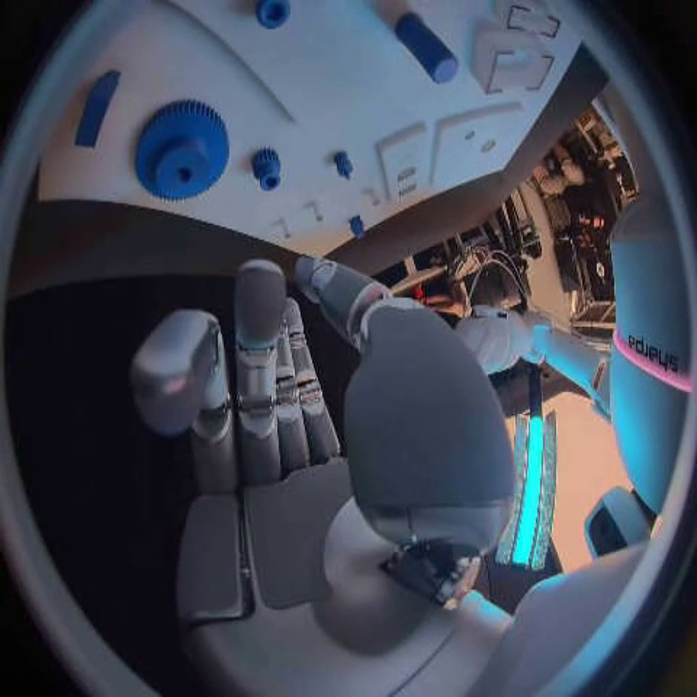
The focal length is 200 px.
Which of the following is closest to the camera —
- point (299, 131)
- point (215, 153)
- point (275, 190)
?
point (215, 153)

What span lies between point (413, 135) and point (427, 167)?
0.069 meters

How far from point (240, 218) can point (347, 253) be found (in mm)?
267

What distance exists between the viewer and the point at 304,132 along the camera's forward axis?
113mm

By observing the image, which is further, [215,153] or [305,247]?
[305,247]

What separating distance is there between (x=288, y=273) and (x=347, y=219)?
0.153 metres

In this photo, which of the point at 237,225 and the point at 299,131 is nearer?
the point at 299,131

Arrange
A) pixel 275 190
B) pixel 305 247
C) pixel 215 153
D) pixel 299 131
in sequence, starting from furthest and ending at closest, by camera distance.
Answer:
1. pixel 305 247
2. pixel 275 190
3. pixel 299 131
4. pixel 215 153

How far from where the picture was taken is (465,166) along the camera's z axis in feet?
0.664

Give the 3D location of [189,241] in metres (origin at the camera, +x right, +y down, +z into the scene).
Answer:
(-0.164, -0.091, 0.159)

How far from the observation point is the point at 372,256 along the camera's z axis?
1.634ft

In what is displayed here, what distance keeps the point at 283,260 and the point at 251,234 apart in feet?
0.353

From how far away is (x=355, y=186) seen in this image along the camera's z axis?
8.01 inches

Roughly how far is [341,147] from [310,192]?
0.056m

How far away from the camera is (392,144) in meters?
0.147

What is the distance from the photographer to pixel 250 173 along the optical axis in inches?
5.00

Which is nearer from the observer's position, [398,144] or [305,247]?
[398,144]

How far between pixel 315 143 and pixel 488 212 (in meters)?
0.594

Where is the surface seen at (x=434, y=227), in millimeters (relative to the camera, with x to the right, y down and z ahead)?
(236, -250, 438)

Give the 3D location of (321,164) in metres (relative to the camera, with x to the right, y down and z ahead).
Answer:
(-0.020, -0.138, 0.153)

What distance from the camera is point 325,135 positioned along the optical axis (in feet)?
0.403

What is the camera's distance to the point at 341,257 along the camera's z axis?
1.360 ft

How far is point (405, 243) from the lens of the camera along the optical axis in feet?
1.623
